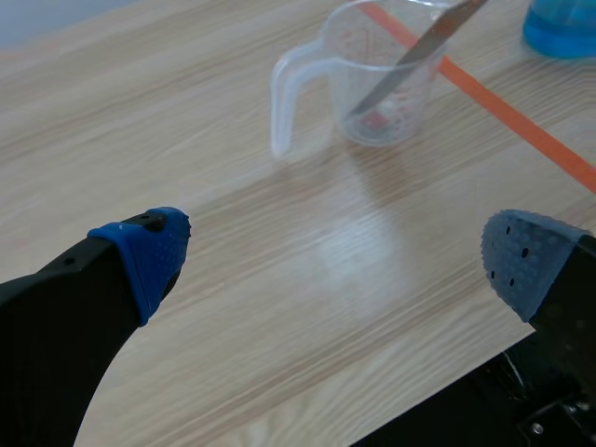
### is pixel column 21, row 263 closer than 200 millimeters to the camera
no

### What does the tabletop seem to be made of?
It seems to be made of light wood or a wood-look laminate.

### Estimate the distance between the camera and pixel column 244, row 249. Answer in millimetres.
283 millimeters

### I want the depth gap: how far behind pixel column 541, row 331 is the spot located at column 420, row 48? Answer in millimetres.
147 millimeters

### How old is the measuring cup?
Can't tell from the photo.

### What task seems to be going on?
The open gripper seems to be moving over a table, perhaps to handle the measuring cup or the utensil in it.

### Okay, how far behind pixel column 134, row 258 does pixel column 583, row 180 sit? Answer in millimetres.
191 millimeters

